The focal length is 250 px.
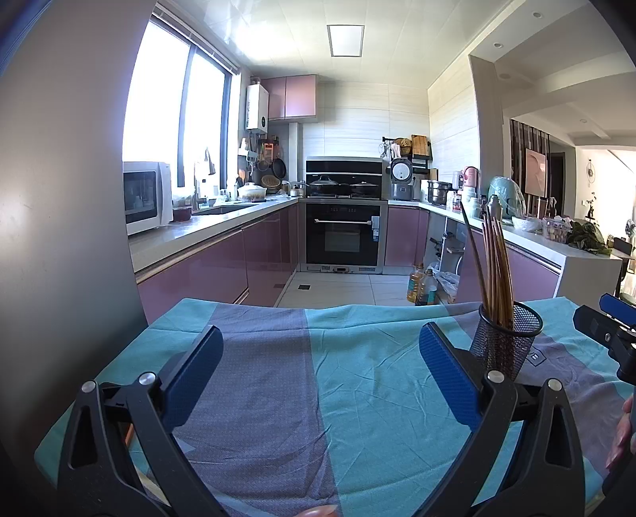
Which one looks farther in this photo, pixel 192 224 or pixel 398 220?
pixel 398 220

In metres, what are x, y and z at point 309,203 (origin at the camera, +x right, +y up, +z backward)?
(-0.119, 0.542, -2.456)

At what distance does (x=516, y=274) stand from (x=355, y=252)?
5.986ft

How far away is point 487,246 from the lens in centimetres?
26.5

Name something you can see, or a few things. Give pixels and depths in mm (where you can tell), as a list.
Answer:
- holder (503, 340): 193 mm
- grey fridge wall (60, 199)

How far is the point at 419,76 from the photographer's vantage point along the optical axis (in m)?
2.057

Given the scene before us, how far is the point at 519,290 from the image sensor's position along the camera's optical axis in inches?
30.31

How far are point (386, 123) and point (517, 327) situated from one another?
3.003 m

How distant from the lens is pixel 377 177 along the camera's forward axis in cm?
266.0

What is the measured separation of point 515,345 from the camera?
0.602ft

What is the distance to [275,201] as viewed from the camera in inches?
76.65

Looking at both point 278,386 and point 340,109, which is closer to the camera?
point 278,386

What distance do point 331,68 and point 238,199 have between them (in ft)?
5.851

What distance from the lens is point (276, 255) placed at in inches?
70.19

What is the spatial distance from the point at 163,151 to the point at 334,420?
1.745 meters

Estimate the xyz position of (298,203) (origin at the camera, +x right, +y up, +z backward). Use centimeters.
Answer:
(-22.5, 54.8, -246.2)

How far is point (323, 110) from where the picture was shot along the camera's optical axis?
2639 mm

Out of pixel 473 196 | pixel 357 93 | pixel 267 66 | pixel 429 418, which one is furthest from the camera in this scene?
pixel 357 93
